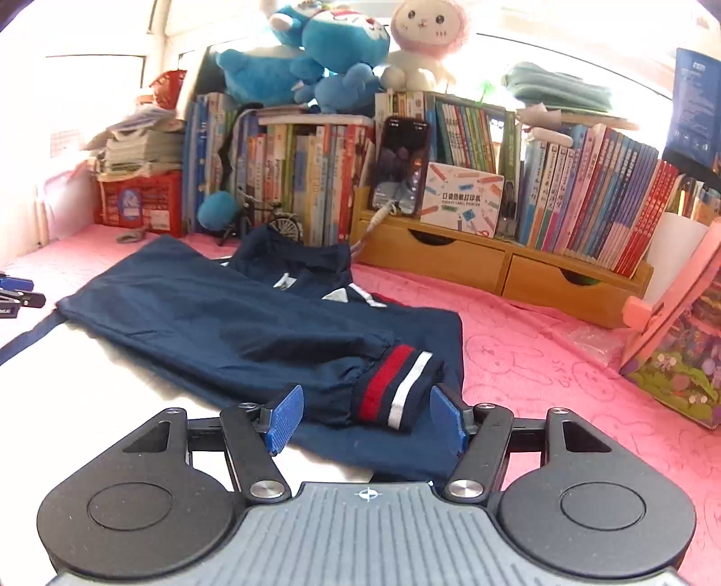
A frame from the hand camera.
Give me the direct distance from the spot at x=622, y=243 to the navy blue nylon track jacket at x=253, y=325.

53.2 cm.

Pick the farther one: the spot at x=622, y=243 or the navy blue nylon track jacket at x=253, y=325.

The spot at x=622, y=243.

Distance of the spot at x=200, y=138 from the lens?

51.5 cm.

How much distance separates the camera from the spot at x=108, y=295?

29.4 cm.

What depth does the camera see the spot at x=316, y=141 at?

51.4 cm.

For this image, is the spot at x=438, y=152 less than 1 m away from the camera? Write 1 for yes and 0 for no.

1

